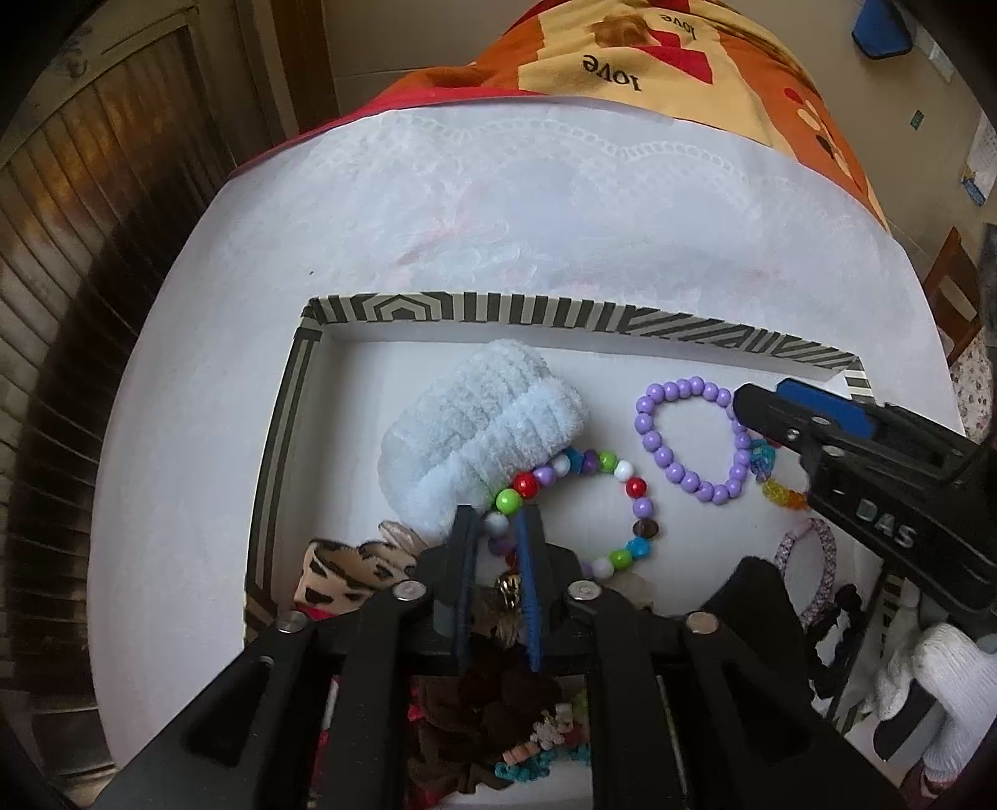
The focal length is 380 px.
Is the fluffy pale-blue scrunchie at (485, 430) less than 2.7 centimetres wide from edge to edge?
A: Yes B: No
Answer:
B
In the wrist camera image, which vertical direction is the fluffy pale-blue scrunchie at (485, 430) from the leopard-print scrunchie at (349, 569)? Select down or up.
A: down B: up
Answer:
B
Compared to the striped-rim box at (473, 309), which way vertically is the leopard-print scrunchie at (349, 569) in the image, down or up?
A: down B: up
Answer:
A
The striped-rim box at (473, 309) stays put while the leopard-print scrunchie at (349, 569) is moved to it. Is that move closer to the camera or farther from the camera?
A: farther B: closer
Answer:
A
